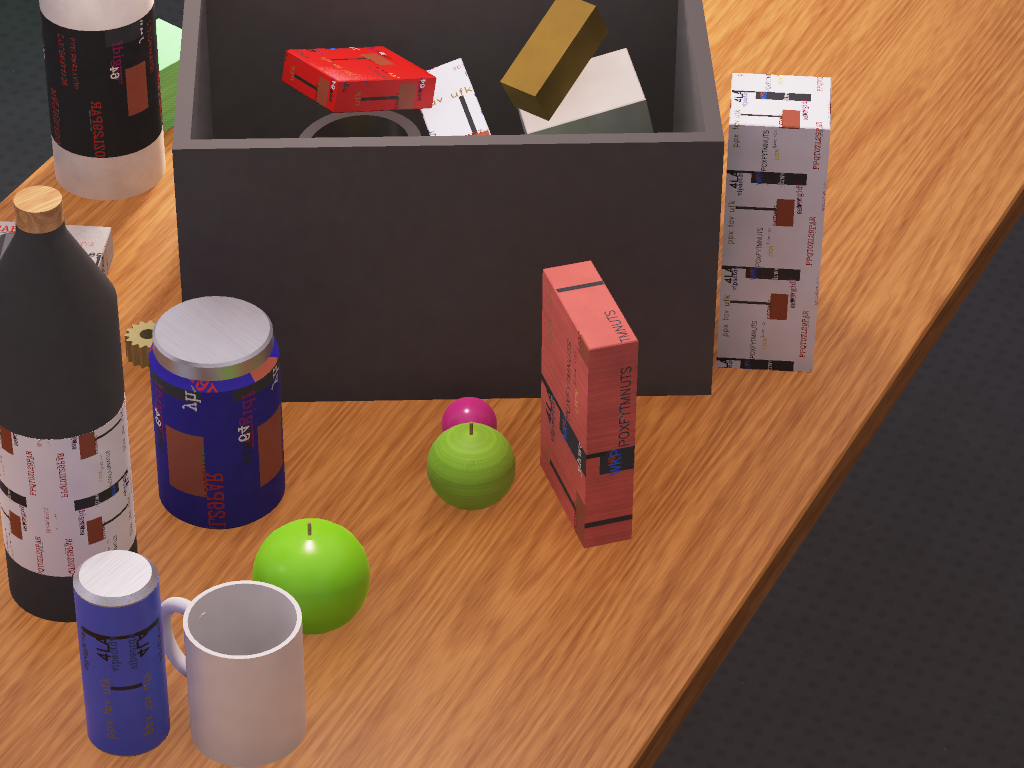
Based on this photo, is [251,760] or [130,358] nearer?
[251,760]

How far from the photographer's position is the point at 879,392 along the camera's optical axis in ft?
7.999

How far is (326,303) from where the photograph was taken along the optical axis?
2373 mm

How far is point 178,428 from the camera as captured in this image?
2.256m

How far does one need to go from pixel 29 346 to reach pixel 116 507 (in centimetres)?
15.3

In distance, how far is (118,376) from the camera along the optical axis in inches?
84.59

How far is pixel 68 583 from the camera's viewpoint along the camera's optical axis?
7.252ft

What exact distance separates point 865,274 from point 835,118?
0.726ft

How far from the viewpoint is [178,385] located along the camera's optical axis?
2.234 m

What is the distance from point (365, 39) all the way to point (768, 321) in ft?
1.250

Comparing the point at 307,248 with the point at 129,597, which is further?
the point at 307,248

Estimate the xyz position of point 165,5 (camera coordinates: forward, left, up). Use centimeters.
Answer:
(418.8, 43.5, 47.5)

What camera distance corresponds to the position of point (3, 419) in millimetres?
2143

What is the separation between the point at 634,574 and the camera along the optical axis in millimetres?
2273

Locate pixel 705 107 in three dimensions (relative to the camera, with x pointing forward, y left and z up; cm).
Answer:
(233.6, -13.5, 19.4)

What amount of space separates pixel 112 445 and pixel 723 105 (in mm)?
774

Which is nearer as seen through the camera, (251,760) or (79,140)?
(251,760)
